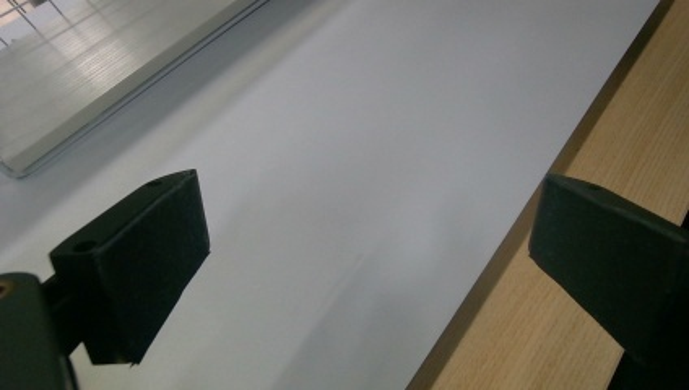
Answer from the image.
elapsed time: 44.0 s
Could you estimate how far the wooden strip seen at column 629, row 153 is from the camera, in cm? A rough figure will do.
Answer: Approx. 18 cm
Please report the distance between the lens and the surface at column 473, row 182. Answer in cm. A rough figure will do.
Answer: Approx. 17 cm
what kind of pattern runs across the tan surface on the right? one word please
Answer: woodgrain
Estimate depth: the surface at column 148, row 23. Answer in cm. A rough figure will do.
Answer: Approx. 28 cm
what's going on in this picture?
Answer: two dark gripper fingers are open over a plain white surface, with a wooden surface on the right and the corner of a clear or silvery tray-like object at the top left.
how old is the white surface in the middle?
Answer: can't tell from a photo
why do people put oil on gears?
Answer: it cuts down friction and wear so the gears run smoothly.
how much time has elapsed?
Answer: 44.0 s
